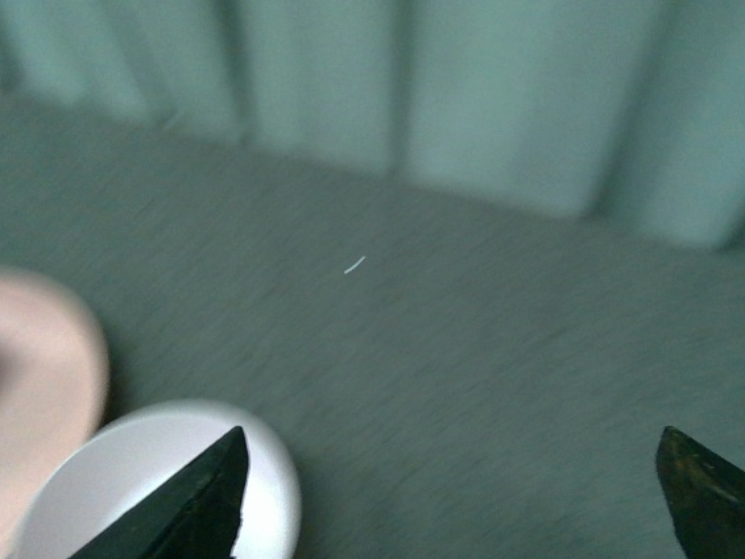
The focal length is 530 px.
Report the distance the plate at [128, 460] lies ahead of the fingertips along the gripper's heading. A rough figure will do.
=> Approx. 12 cm.
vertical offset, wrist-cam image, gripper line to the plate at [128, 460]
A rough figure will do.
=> Down 12 cm.
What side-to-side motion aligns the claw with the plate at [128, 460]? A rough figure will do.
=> Left 14 cm.
